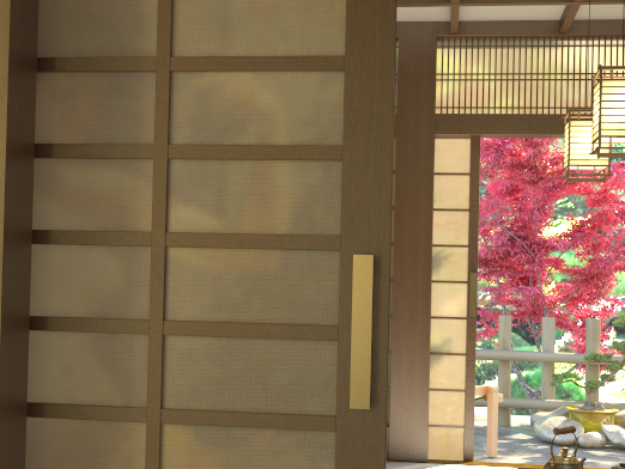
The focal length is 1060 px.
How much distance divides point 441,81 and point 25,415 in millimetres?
5576

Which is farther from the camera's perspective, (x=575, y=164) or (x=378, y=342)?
(x=575, y=164)

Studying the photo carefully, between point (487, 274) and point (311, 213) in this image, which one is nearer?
point (311, 213)

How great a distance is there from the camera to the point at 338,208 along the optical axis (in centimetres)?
213

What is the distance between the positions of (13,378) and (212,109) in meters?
0.67

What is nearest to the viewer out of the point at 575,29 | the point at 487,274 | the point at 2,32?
the point at 2,32

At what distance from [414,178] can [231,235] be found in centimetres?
518

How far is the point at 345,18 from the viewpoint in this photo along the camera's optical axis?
214cm

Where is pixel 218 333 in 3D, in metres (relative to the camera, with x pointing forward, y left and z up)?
(2.14, 0.19, -0.20)

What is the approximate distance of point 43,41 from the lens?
87.4 inches

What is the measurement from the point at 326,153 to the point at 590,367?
26.7 ft

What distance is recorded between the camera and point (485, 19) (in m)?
7.20

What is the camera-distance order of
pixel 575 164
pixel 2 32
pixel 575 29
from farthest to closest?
pixel 575 29, pixel 575 164, pixel 2 32

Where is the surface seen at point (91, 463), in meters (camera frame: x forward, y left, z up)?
(2.17, 0.46, -0.47)

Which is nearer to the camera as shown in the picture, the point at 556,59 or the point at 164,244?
the point at 164,244

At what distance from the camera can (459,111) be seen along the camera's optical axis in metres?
7.31

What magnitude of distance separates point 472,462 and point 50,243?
18.2 feet

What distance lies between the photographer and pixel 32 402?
7.19ft

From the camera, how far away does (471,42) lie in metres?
7.32

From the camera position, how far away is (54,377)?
7.18ft

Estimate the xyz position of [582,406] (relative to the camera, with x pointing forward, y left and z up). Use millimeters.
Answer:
(9106, -2307, -1470)

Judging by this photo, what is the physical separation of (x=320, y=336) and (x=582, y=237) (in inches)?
351

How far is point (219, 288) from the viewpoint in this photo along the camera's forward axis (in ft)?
7.06
